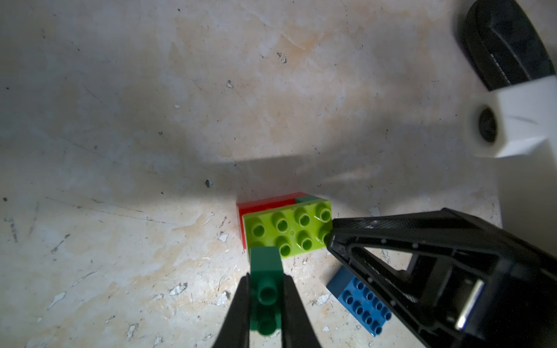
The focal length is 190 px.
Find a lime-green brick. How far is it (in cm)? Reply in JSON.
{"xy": [292, 227], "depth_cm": 13.9}
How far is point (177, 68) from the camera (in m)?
0.16
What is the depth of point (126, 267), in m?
0.15
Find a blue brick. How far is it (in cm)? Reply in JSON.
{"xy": [356, 297], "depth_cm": 18.6}
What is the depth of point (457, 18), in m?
0.24
